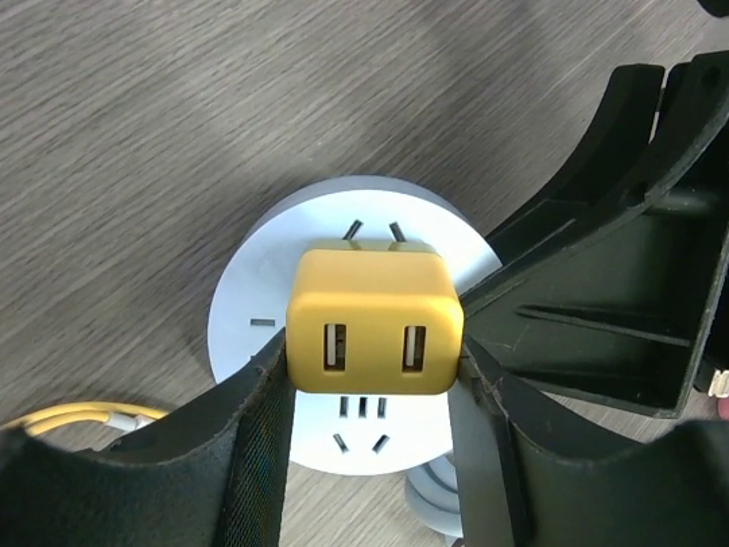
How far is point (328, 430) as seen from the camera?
0.170m

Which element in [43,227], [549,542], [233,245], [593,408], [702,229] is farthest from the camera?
[593,408]

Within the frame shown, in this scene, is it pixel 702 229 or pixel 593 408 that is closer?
pixel 702 229

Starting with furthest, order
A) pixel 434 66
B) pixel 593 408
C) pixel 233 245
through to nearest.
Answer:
pixel 593 408 > pixel 434 66 > pixel 233 245

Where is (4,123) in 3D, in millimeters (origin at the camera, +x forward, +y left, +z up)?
(160, 106, 44)

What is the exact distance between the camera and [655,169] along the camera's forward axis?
0.456 ft

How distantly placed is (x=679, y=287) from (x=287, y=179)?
5.35 inches

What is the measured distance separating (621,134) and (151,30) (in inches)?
6.38

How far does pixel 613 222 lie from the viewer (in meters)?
0.142

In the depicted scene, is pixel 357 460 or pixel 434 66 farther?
pixel 434 66

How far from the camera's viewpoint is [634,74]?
0.177m

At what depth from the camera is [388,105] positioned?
8.40 inches

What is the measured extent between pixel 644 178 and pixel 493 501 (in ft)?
0.330

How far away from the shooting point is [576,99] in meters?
0.258

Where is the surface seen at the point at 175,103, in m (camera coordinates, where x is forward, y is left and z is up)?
(0.179, 0.063, 0.057)

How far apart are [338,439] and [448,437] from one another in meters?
0.037

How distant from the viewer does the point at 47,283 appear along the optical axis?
17.0 cm

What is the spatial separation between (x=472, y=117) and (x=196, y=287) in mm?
137

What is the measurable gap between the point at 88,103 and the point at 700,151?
17.8cm

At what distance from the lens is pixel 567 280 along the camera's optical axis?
0.153m

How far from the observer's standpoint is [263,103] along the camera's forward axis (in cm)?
19.2

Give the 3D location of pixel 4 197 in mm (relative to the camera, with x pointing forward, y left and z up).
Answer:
(162, 108, 23)

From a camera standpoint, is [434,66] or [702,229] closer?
[702,229]
